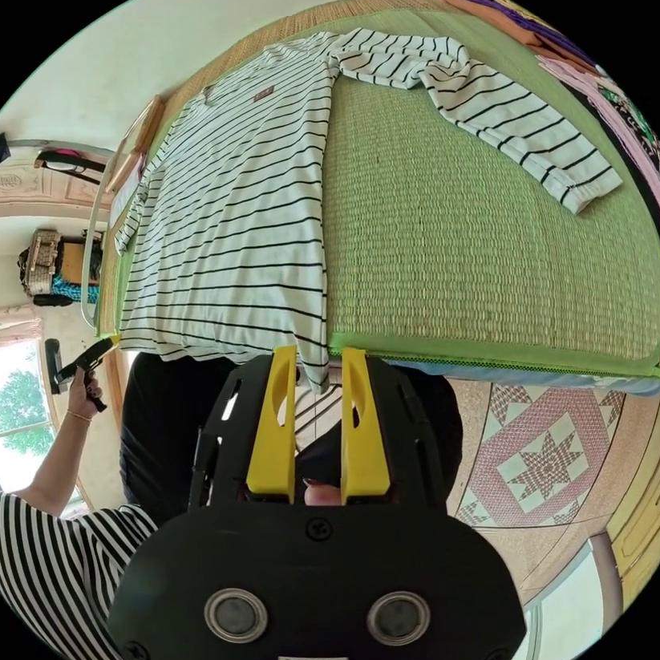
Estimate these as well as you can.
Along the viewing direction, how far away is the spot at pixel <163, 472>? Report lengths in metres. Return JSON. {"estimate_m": 0.261}
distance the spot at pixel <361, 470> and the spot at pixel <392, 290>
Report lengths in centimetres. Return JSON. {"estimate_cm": 14.4}
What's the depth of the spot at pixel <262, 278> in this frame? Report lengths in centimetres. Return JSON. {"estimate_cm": 22.5}
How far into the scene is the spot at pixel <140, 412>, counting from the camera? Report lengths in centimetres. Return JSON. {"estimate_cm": 31.4}
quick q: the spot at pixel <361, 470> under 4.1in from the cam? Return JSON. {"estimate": true}
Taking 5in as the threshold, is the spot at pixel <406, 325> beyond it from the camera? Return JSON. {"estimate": true}
